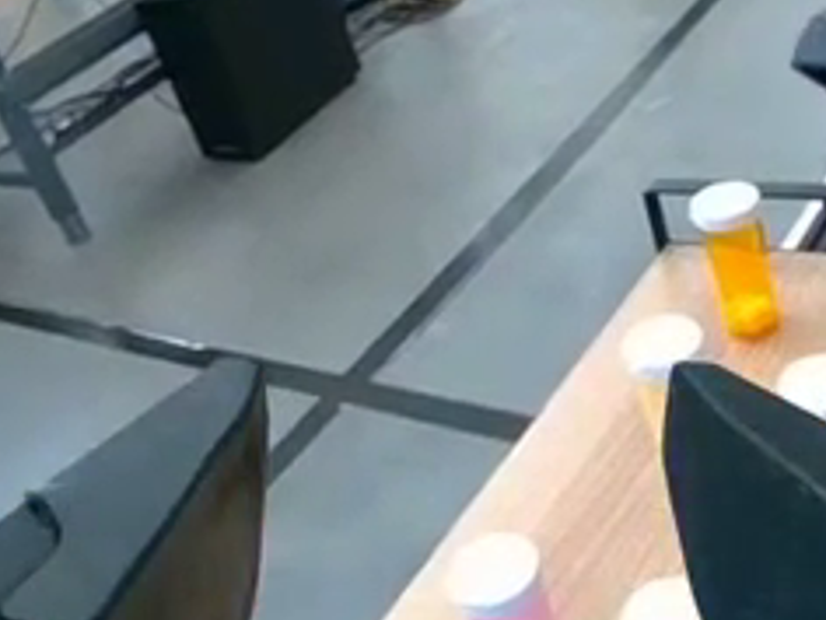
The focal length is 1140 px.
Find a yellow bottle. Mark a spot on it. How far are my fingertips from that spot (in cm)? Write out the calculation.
Where the fingertips would meet: at (490, 417), depth ≈ 11.0 cm
Yellow bottle: at (722, 208), depth ≈ 44.2 cm
Forward = object depth − fingertip depth = 44.2 − 11.0 = 33.2 cm
Right of the fingertips ≈ 12.1 cm
Down from the fingertips ≈ -2.3 cm
Distance = √(forward² + right² + down²) = √(33.2² + 12.1² + (-2.3)²) = 35.4 cm
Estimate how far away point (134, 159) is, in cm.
388.5
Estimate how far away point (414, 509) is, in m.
1.931
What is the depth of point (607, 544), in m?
0.392
